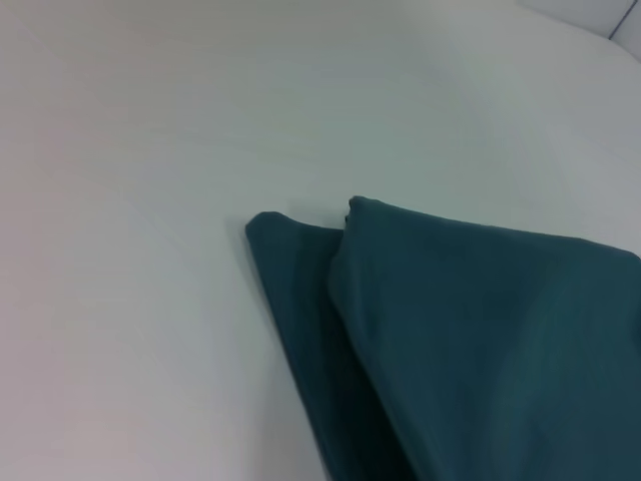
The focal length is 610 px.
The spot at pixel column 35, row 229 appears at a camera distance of 27.0 cm.
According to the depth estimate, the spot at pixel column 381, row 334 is 30.0 cm from the camera.
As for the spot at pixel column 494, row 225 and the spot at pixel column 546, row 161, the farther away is the spot at pixel column 546, row 161.
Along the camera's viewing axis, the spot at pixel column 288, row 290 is 30.1 cm out.
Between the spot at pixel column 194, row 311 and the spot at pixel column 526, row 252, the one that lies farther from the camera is the spot at pixel column 526, row 252.
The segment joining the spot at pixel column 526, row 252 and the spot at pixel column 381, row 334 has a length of 16.5 cm.
